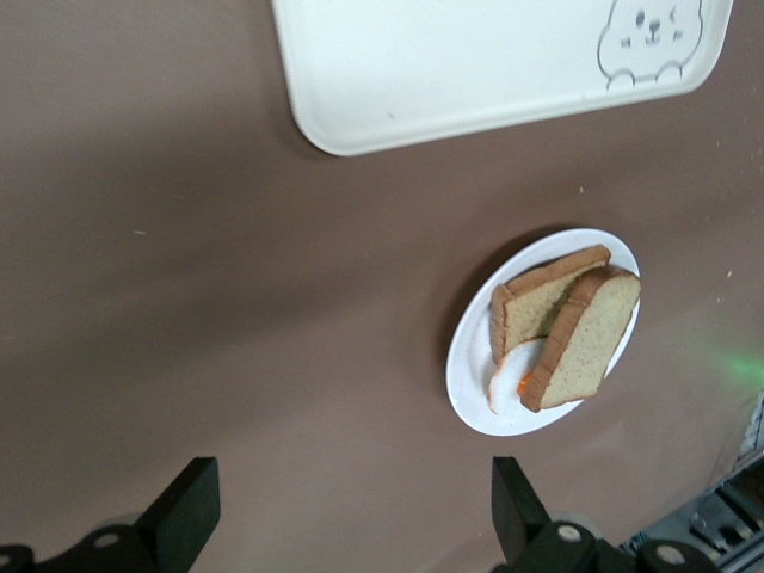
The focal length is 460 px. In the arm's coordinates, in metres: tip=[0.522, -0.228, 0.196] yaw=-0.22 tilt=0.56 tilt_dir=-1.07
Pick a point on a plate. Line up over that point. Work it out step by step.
Plate: pixel (470, 367)
Spot straight below the gripper: (262, 259)
Gap right in the picture ~ 0.166 m
Gap up in the picture ~ -0.131 m
Picture right, in the arm's axes = (cos(yaw), sin(yaw)) = (cos(-0.22), sin(-0.22)) = (0.976, -0.218)
Picture up, in the arm's axes = (-sin(yaw), cos(yaw)) = (0.218, 0.976)
Move = gap right * picture right + gap up * picture up = 0.166 * (0.976, -0.218) + (-0.131) * (0.218, 0.976) = (0.133, -0.164) m
Target = tip + move = (0.522, -0.228) + (0.133, -0.164) = (0.655, -0.392) m
Distance to move = sqrt(0.133**2 + (-0.164)**2) = 0.211 m
Lined up already (within 0.02 m)? 0.211 >= 0.02, so no
